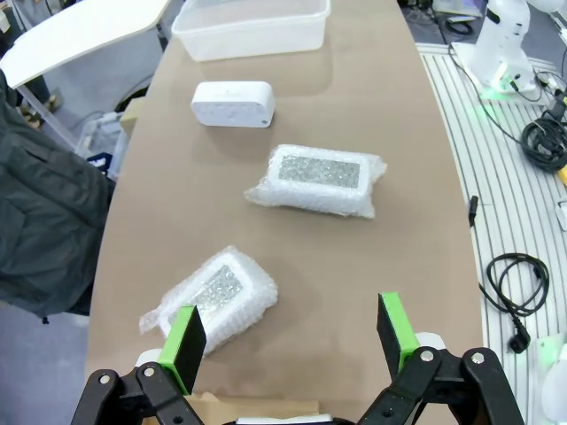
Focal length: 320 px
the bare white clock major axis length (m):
0.141
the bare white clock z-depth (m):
0.495
